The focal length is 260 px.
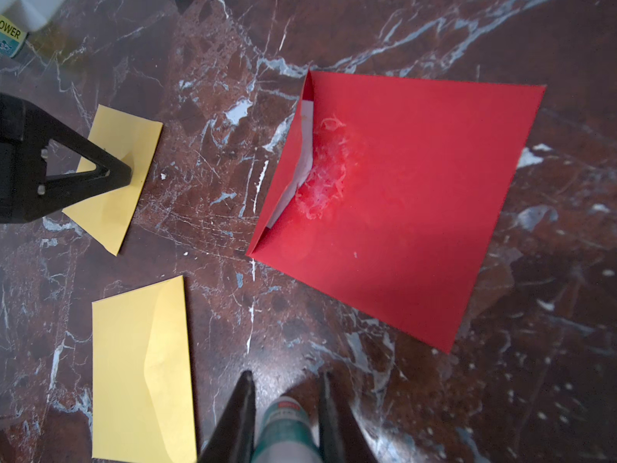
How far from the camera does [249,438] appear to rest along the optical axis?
74mm

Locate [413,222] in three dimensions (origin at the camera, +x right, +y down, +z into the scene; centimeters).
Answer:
(4.8, -0.4, 12.6)

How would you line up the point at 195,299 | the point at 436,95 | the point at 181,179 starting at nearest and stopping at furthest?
the point at 436,95, the point at 195,299, the point at 181,179

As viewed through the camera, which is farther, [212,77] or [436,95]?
[212,77]

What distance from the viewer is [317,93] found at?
0.504ft

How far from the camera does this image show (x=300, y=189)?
0.481 ft

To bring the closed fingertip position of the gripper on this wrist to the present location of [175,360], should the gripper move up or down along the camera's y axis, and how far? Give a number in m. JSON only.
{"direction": "down", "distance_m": 0.028}

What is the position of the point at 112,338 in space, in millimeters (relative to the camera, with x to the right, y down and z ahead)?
(-156, 79, 192)

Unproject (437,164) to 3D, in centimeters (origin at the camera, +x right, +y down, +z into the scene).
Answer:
(5.8, -2.9, 12.6)

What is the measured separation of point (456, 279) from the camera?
117 millimetres

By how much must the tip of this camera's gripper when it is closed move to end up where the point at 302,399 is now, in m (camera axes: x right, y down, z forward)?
(0.005, 0.030, 0.040)

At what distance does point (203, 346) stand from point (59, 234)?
0.714 feet

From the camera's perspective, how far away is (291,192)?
145 mm

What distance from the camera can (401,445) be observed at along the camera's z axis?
117 mm

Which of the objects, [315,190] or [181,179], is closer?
[315,190]

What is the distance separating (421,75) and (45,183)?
0.246 metres

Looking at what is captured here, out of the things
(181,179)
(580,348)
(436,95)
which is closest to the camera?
(580,348)

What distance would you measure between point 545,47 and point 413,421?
158 millimetres

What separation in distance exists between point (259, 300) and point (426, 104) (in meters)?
0.129

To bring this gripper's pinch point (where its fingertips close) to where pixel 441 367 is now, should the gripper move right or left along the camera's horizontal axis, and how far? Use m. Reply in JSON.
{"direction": "right", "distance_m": 0.064}

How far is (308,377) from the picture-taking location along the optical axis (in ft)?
0.443

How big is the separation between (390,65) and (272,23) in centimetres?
9.2

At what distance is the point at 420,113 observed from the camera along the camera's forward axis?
132mm

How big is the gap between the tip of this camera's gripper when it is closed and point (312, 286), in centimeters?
5.2

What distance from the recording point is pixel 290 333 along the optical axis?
5.58 inches

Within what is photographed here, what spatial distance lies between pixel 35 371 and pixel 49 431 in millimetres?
57

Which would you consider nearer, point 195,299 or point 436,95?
point 436,95
